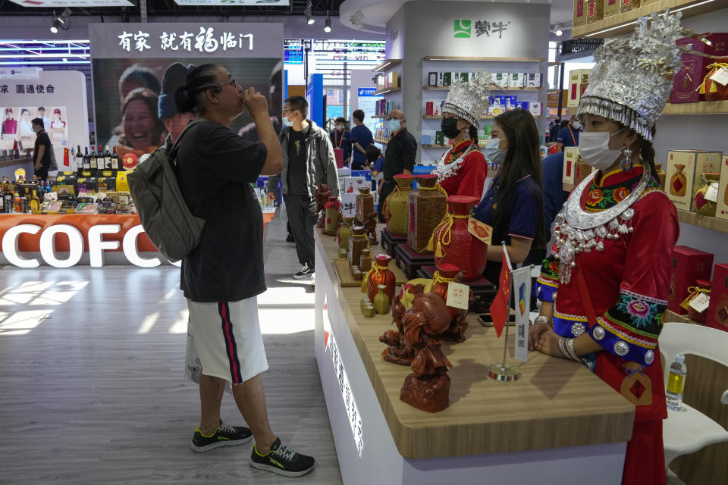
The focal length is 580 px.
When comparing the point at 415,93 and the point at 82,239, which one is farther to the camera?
the point at 415,93

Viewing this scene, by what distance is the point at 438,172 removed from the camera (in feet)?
10.4

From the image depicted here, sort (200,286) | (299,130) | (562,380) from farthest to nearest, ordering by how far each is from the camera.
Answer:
(299,130)
(200,286)
(562,380)

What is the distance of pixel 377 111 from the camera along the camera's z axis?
34.5 ft

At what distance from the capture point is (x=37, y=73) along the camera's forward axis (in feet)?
47.0

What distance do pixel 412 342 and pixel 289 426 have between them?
1.80m

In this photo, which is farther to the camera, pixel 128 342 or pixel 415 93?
pixel 415 93

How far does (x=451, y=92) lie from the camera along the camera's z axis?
10.8 feet

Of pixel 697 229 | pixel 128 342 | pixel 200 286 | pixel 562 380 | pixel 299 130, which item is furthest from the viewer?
pixel 299 130

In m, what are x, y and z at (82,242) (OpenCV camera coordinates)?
(-2.92, 0.00, 5.98)

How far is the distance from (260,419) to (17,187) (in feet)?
16.8

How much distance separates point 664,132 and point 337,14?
15282mm

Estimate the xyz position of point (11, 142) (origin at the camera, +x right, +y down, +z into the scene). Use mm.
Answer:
(-9019, -2553, 14766)

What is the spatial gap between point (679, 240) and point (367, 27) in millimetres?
8666

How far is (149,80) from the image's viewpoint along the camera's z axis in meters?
9.33

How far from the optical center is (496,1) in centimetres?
793

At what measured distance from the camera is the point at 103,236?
606cm

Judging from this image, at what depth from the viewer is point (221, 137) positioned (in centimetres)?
203

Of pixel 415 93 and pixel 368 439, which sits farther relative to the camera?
pixel 415 93

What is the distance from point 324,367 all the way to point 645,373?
75.4 inches

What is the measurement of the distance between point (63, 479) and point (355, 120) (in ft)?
27.6

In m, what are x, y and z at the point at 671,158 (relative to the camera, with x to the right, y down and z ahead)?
(1.38, -0.38, 2.59)

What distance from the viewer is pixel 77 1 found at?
7.82 metres
